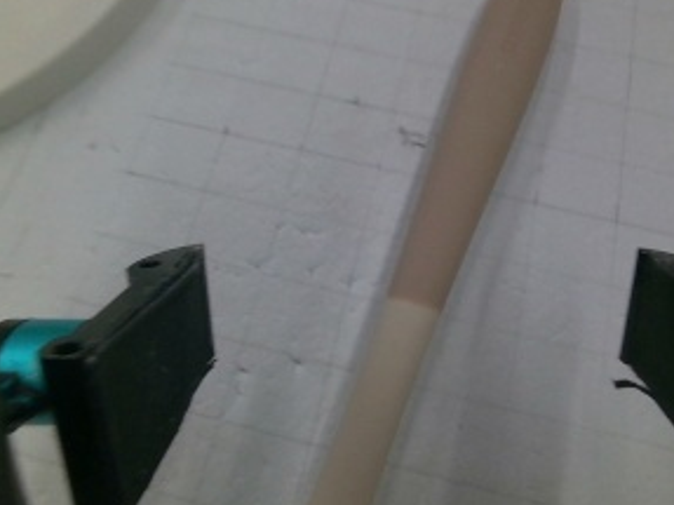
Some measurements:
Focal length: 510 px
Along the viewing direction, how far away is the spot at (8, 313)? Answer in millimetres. 142 mm
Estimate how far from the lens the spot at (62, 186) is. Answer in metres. 0.152 m
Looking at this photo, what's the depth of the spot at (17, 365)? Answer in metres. 0.075 m
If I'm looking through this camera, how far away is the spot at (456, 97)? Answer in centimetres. 14.2 cm
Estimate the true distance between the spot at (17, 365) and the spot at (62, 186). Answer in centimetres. 9.2 cm
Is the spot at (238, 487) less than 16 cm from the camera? Yes
